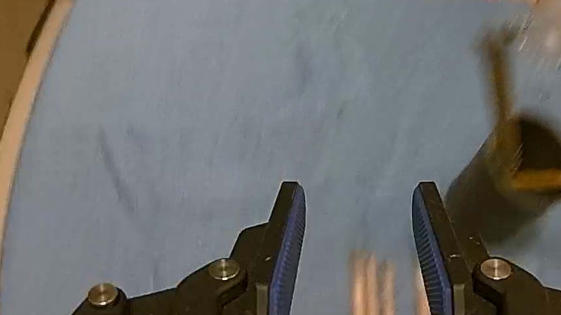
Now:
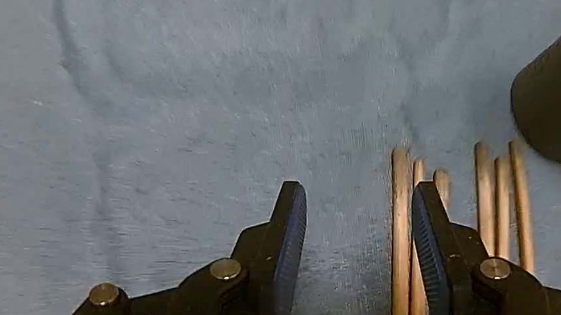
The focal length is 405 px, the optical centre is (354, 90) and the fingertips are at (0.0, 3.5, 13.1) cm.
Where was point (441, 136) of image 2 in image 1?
[388, 238]
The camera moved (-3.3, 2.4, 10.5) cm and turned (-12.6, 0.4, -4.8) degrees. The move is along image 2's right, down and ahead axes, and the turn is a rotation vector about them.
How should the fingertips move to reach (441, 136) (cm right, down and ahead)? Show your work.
In image 1: (388, 238)
Lens distortion: small
With the camera's turn undone = (388, 238) rotated by (12.6, -0.4, 4.8) degrees = (375, 145)
Disparity in x = 375 − 441 = -66 px
Pixels from centre = 375 − 354 = 21 px
Depth = (focal length × move right − pixels from centre × move ahead) / disparity = (405 × (-3.3) − 21 × 10.5) / (-66) = (-1336.5 − 220.5) / (-66) = -1557 / (-66) = 23.6 cm
Right of the camera = (x − centre x) × depth / focal length = (441 − 354) × 23.6 / 405 = 5.1 cm
Down from the camera = (y − centre y) × depth / focal length = (136 − 90) × 23.6 / 405 = 2.7 cm
From the fingertips = (right, down, depth) − fingertips = (5.1, 2.7, 23.6) − (0.0, 3.5, 13.1) = (5.1, -0.8, 10.5) cm
Would closing now pinch that exact spot? no
